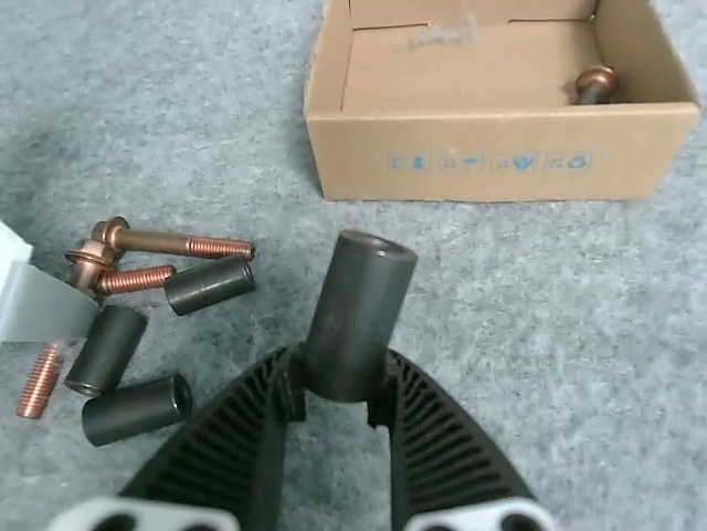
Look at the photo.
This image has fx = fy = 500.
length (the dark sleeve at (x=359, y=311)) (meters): 0.038
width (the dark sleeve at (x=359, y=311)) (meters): 0.019
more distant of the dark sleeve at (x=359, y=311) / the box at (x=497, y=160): box
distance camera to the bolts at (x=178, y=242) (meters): 0.227
